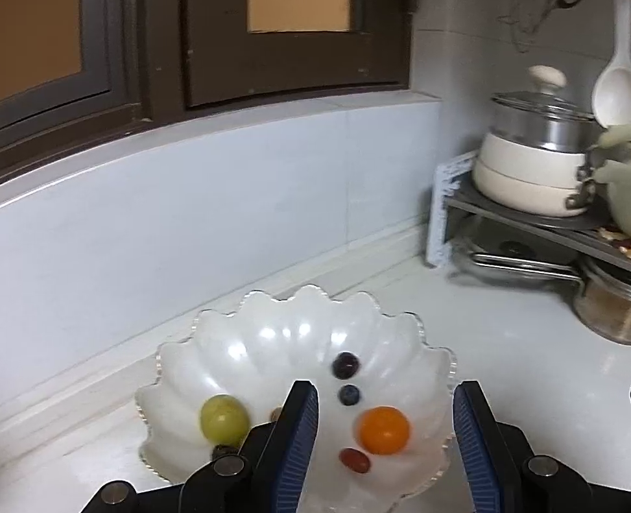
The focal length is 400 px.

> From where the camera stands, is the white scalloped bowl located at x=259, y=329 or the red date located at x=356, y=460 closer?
red date
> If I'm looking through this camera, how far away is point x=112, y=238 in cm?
35
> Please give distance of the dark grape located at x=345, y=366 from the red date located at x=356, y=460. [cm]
11
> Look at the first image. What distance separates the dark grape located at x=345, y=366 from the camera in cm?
39
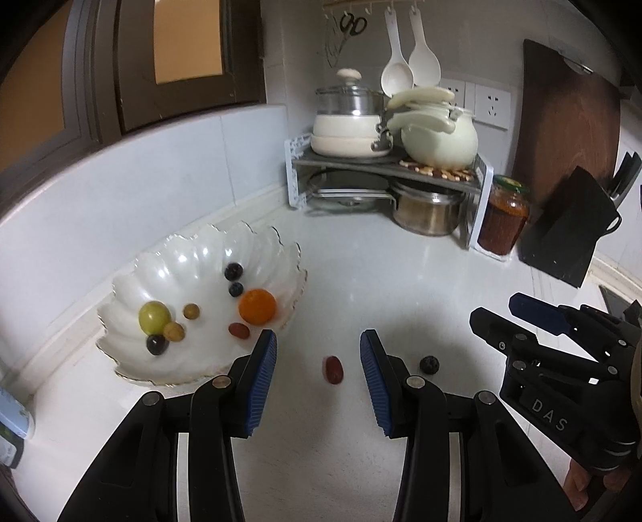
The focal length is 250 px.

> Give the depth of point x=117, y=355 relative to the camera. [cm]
19
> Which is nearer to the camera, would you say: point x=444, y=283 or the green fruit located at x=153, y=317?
green fruit located at x=153, y=317
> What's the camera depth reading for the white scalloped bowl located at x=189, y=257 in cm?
36
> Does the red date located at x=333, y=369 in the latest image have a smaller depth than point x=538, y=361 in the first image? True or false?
true
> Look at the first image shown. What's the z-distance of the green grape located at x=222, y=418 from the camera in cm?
32
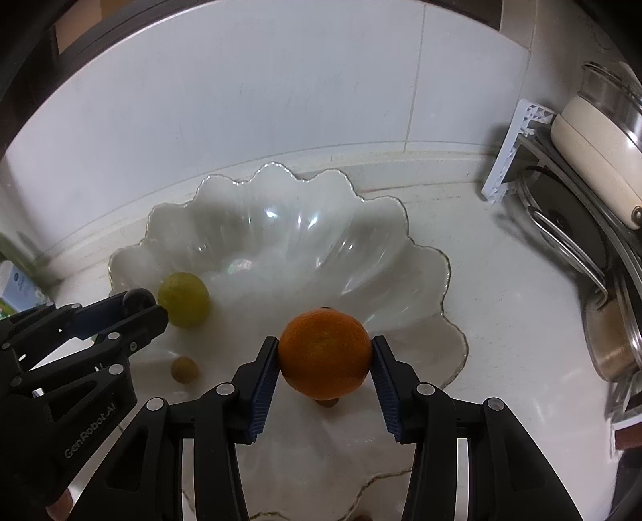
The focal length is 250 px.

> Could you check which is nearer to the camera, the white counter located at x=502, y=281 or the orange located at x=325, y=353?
orange
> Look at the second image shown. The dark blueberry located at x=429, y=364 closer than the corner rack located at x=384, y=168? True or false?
true
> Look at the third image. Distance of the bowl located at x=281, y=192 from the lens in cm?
22
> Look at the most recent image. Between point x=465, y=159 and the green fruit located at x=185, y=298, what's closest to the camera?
green fruit located at x=185, y=298
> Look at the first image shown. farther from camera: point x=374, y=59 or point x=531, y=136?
point x=374, y=59
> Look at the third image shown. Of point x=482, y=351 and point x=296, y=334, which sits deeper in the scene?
point x=482, y=351
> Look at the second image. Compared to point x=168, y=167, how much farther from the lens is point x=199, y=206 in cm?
9
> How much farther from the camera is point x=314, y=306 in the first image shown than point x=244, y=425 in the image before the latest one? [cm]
37
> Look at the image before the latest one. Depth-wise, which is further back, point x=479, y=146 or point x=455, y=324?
point x=479, y=146
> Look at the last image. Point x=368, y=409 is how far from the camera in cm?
16
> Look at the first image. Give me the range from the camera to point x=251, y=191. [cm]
43
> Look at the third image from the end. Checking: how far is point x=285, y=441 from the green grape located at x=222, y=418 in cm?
26
